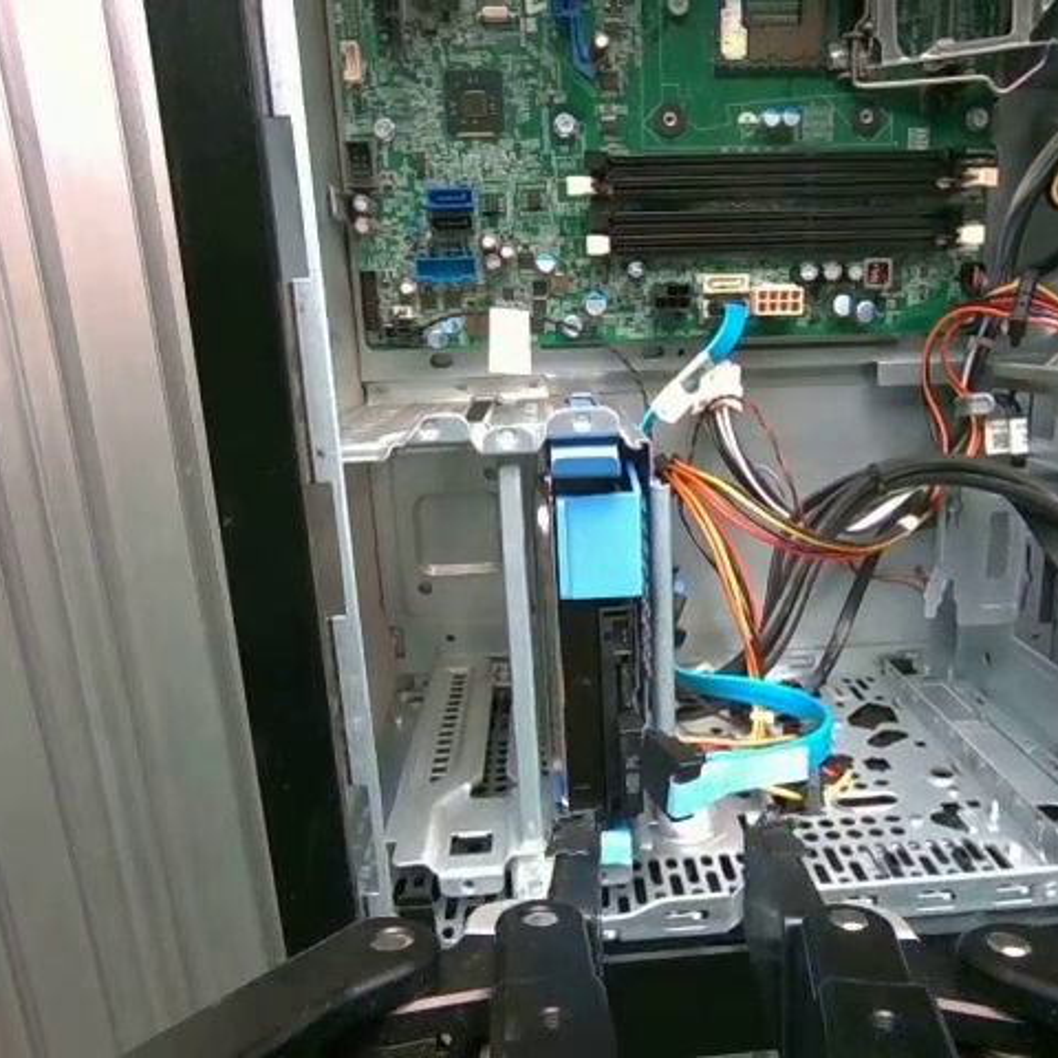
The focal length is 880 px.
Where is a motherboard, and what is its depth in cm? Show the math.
Pixel: (611, 166)
Edge pixels: (347, 174), (992, 174)
Apparent size = 992 - 347 = 645 px
Actual size ≈ 24.3 cm
Depth = focal length · actual size / apparent size = 880 · 24.3 / 645 = 33.2 cm
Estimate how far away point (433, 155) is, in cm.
32.8
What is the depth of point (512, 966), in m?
0.10
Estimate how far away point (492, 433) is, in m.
0.21
